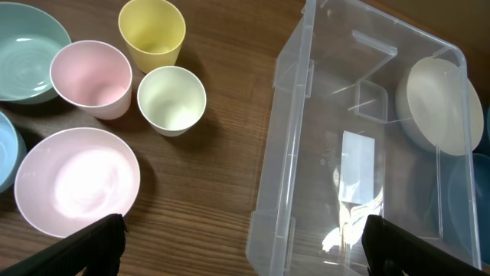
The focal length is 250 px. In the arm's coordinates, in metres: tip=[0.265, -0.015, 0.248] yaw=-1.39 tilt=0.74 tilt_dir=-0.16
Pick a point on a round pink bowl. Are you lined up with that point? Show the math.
Round pink bowl: at (77, 186)
Spot straight below the gripper: (188, 205)
Offset right in the image ~ -0.134 m
Offset up in the image ~ 0.022 m
Image right, in the arm's axes = (cos(yaw), sin(yaw)) = (cos(-1.39), sin(-1.39)) = (0.180, -0.984)
Image up, in the arm's axes = (-sin(yaw), cos(yaw)) = (0.984, 0.180)
Move = offset right * image right + offset up * image up = -0.134 * (0.180, -0.984) + 0.022 * (0.984, 0.180) = (-0.002, 0.136) m
Target = tip + move = (0.265, -0.015) + (-0.002, 0.136) = (0.263, 0.121) m
Length of the move = sqrt((-0.002)**2 + 0.136**2) = 0.136 m
Lined up (within 0.02 m)? 0.136 >= 0.02, so no
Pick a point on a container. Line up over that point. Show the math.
Container: at (347, 171)
Spot straight below the gripper: (188, 205)
Offset right in the image ~ 0.268 m
Offset up in the image ~ 0.058 m
Image right, in the arm's axes = (cos(yaw), sin(yaw)) = (cos(-1.39), sin(-1.39)) = (0.180, -0.984)
Image up, in the arm's axes = (-sin(yaw), cos(yaw)) = (0.984, 0.180)
Move = offset right * image right + offset up * image up = 0.268 * (0.180, -0.984) + 0.058 * (0.984, 0.180) = (0.105, -0.253) m
Target = tip + move = (0.265, -0.015) + (0.105, -0.253) = (0.370, -0.268) m
Length of the move = sqrt(0.105**2 + (-0.253)**2) = 0.274 m
Already lined up (within 0.02 m)? 0.274 >= 0.02, so no
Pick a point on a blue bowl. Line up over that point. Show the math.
Blue bowl: at (12, 145)
Spot straight below the gripper: (188, 205)
Offset right in the image ~ -0.190 m
Offset up in the image ~ 0.063 m
Image right, in the arm's axes = (cos(yaw), sin(yaw)) = (cos(-1.39), sin(-1.39)) = (0.180, -0.984)
Image up, in the arm's axes = (-sin(yaw), cos(yaw)) = (0.984, 0.180)
Move = offset right * image right + offset up * image up = -0.190 * (0.180, -0.984) + 0.063 * (0.984, 0.180) = (0.028, 0.198) m
Target = tip + move = (0.265, -0.015) + (0.028, 0.198) = (0.293, 0.183) m
Length of the move = sqrt(0.028**2 + 0.198**2) = 0.200 m
Already lined up (within 0.02 m)? 0.200 >= 0.02, so no
